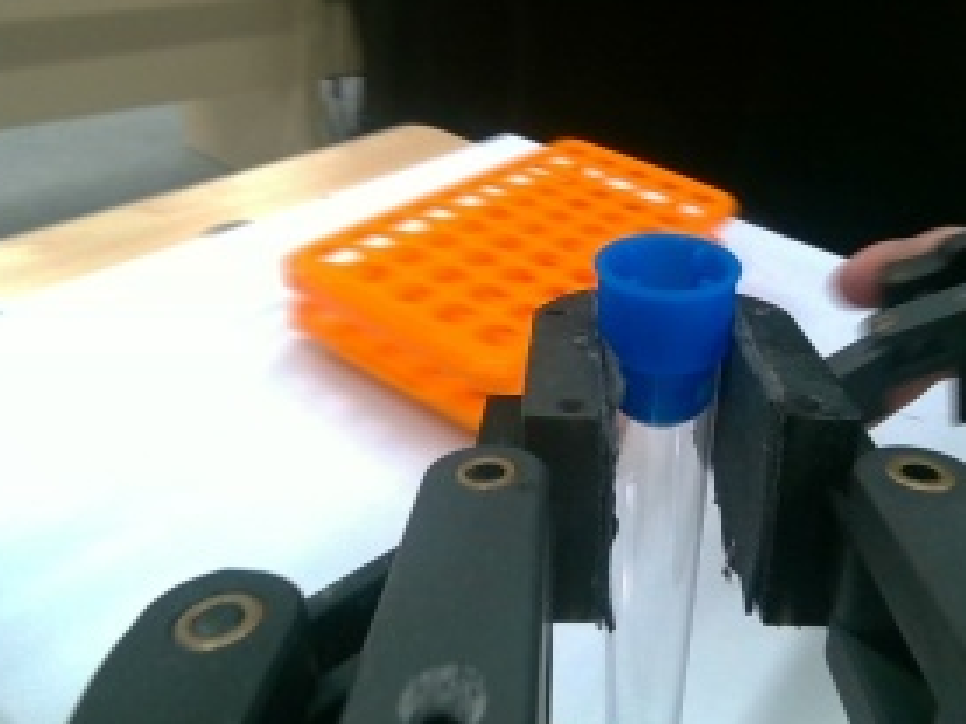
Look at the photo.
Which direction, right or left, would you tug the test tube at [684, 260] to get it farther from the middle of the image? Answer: right
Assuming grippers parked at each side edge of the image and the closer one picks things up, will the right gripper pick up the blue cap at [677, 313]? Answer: yes
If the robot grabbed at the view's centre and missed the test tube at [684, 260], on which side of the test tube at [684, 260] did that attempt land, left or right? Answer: left
